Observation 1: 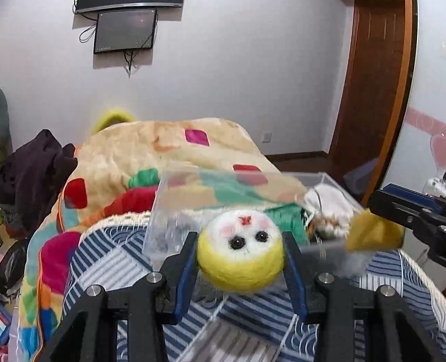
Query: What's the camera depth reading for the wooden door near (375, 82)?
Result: 4.8 feet
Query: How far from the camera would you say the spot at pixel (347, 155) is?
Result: 6.6 feet
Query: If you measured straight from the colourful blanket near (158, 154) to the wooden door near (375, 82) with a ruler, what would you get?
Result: 6.7 feet
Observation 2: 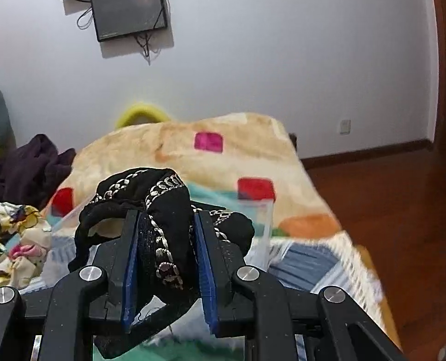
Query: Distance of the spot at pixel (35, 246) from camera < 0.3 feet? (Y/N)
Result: N
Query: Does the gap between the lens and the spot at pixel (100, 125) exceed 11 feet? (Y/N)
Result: N
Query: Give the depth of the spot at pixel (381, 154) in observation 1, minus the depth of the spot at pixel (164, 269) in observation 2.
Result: 3.1 feet
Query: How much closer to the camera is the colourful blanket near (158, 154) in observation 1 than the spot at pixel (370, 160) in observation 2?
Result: 4.1 feet
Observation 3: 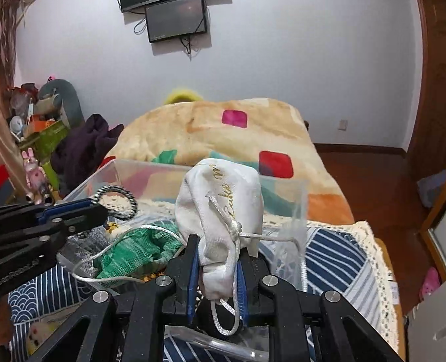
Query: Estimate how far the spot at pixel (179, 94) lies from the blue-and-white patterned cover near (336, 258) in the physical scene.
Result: 4.8 feet
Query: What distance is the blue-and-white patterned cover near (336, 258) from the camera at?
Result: 0.6 feet
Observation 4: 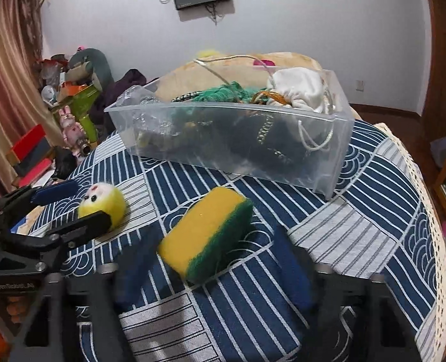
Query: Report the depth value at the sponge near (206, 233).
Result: 0.4 feet
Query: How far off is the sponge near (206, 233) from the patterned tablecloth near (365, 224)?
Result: 0.4 feet
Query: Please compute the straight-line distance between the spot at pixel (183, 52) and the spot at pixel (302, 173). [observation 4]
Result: 5.2 feet
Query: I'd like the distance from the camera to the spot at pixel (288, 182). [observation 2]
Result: 2.3 feet
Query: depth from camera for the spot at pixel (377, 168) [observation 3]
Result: 4.6 feet
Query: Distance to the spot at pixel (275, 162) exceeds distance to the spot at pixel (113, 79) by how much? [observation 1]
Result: 2.9 feet
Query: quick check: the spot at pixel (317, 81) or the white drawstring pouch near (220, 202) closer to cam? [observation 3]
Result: The white drawstring pouch near (220, 202)
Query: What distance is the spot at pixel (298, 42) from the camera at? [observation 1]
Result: 5.0 feet
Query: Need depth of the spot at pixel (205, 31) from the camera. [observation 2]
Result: 4.6 feet
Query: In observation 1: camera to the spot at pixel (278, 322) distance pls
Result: 0.6 feet
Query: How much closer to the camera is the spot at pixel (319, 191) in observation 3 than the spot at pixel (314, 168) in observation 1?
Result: 5.5 feet
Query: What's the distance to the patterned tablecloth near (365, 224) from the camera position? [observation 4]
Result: 0.4 feet
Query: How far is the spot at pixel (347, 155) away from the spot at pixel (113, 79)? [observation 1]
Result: 7.5 feet
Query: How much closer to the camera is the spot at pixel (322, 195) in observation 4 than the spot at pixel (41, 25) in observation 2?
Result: 3.6 feet
